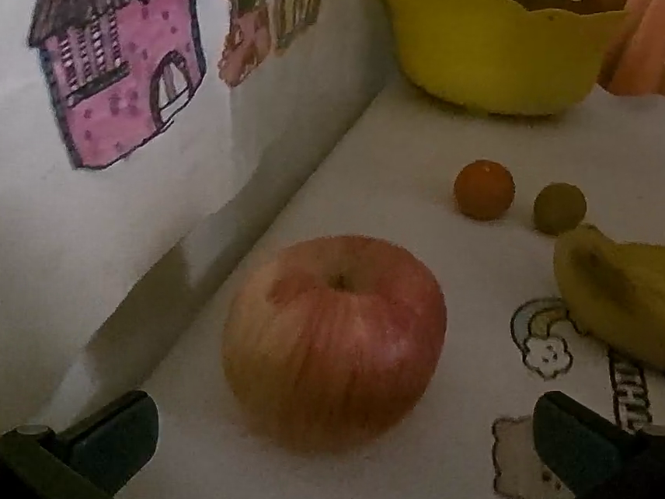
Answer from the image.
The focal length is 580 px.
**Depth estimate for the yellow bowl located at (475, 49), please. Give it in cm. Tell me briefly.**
The depth of the yellow bowl located at (475, 49) is 38.5cm.

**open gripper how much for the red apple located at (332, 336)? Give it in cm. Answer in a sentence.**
The true width of the red apple located at (332, 336) is 6.2cm.

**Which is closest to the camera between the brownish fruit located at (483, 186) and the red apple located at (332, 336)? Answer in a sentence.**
In this photo, of the brownish fruit located at (483, 186) and the red apple located at (332, 336), the one closer to the camera is the red apple.

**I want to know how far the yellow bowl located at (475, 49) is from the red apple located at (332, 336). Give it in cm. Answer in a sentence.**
The yellow bowl located at (475, 49) and the red apple located at (332, 336) are 30.6cm apart.

